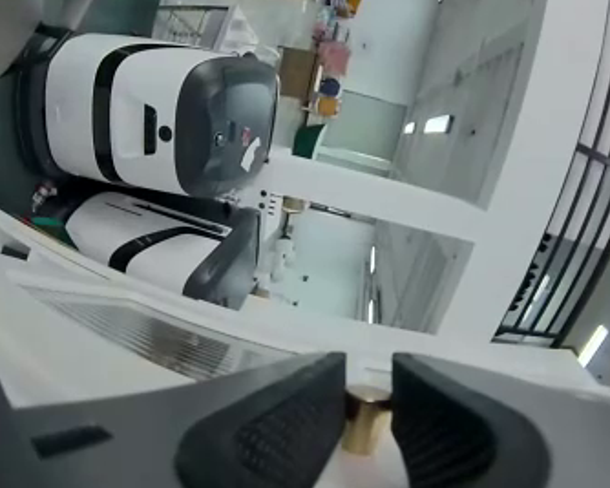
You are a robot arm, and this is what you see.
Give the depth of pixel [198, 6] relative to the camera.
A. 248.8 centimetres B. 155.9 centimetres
B.
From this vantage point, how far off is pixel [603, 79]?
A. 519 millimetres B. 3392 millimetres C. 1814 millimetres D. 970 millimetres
D.
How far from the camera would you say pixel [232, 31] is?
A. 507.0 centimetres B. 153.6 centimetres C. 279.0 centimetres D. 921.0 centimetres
B.
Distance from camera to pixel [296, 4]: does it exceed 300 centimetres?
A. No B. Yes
B.
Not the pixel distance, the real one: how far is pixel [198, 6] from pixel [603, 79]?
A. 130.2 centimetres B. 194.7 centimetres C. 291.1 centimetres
C.
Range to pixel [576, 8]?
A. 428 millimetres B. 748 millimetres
B.
